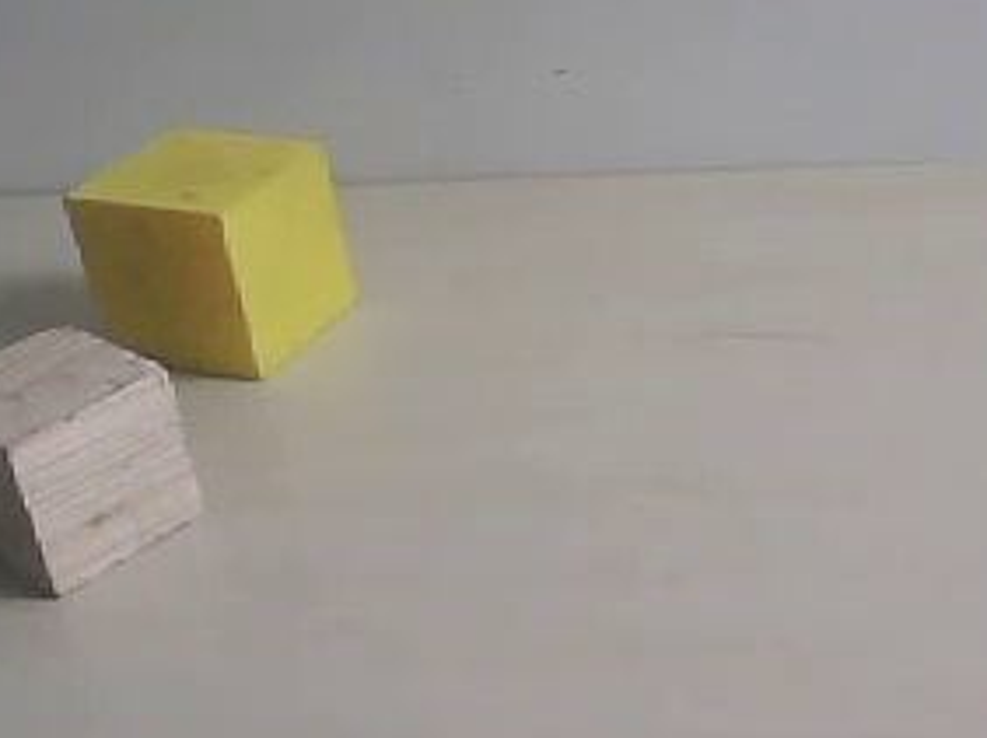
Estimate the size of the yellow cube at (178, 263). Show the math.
True size ~ 8.2 cm
Edges: (90, 283), (339, 227)
Size in the image = sqrt((339 - 90)**2 + (283 - 227)**2) = 255 px
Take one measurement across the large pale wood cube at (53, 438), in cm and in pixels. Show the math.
True size ~ 6.8 cm
Edges: (9, 347), (114, 564)
Size in the image = sqrt((114 - 9)**2 + (564 - 347)**2) = 241 px
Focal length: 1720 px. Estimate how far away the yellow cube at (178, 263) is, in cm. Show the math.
Distance = focal length * true size / size in the image = 1720 * 8.2 / 255 = 55.3 cm
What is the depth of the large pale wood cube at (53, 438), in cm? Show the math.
Distance = focal length * true size / size in the image = 1720 * 6.8 / 241 = 48.5 cm
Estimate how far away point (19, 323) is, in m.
0.617
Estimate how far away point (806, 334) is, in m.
0.574
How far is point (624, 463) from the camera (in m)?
0.513
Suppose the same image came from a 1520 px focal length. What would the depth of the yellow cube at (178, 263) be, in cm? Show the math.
Distance = focal length * true size / size in the image = 1520 * 8.2 / 255 = 48.9 cm
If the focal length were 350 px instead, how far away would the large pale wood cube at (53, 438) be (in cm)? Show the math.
Distance = focal length * true size / size in the image = 350 * 6.8 / 241 = 9.9 cm
